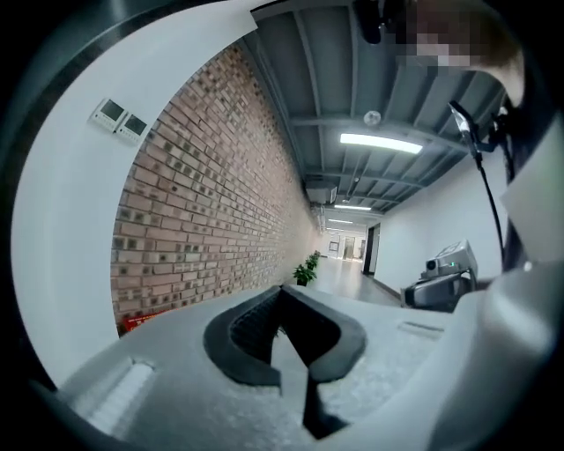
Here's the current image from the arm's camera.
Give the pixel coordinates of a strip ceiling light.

(378, 144)

